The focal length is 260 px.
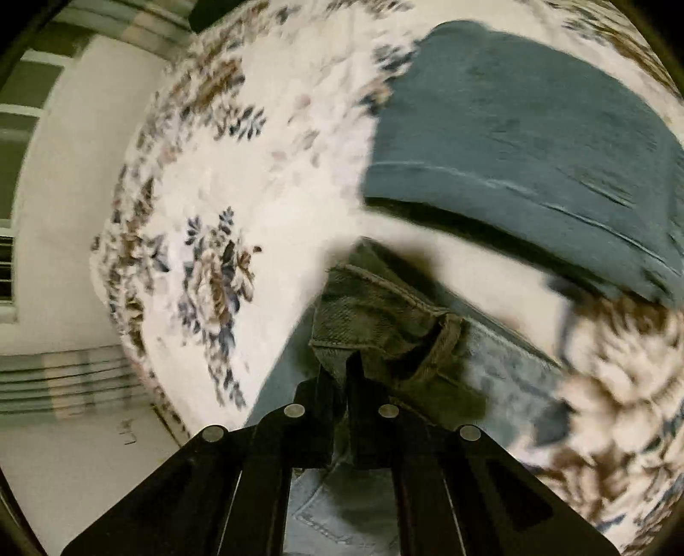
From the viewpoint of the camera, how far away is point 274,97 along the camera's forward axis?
5.46 inches

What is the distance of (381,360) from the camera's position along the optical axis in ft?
0.338

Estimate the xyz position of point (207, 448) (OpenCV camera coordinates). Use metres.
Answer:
(-0.037, 0.044, 0.057)

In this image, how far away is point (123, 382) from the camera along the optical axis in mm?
283

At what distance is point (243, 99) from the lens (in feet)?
0.508

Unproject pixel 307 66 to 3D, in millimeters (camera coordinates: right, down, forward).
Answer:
(-21, -147, 127)

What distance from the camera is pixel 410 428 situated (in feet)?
0.214

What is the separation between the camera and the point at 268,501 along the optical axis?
41 mm

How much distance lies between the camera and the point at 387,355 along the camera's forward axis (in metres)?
0.103

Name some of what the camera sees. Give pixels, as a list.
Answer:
- bed cover (240,180)
- jeans (385,317)

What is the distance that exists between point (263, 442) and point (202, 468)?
1.9 centimetres

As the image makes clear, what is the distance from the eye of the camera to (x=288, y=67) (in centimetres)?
13.4
